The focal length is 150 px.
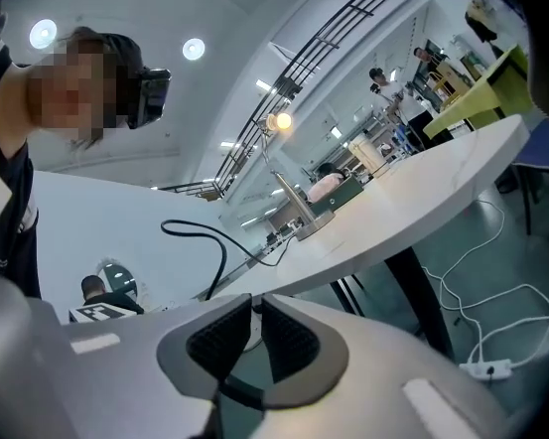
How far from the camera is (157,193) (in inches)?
75.32

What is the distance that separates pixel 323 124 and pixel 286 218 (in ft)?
17.269

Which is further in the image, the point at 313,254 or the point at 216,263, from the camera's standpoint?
the point at 216,263

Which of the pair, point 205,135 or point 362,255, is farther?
point 205,135

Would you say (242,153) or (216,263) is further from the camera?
(242,153)

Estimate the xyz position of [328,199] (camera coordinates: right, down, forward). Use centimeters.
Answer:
(22.0, -8.3, 60.6)

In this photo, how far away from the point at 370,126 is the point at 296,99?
1.570 metres

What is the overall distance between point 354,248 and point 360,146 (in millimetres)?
555

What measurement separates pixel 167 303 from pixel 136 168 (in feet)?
19.911

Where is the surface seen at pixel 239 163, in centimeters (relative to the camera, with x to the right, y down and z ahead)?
(-104.1, -173.0, 437.2)

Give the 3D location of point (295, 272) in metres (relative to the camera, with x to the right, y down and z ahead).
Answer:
(0.029, 0.071, 0.196)

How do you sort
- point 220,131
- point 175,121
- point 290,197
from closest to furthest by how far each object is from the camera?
point 290,197, point 175,121, point 220,131

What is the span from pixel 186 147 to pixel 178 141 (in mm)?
397

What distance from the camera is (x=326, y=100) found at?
8.407 ft

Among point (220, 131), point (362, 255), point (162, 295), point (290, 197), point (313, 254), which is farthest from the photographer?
point (220, 131)

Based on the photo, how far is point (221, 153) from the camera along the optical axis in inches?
254.60

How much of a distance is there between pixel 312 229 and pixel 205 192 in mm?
5280

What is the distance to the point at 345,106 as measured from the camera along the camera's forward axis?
3.191m

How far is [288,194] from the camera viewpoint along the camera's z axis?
20.00 inches

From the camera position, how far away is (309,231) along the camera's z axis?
1.467 ft

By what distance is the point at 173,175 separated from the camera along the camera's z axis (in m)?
6.082

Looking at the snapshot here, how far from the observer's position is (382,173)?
512mm

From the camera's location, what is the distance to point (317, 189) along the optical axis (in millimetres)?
649
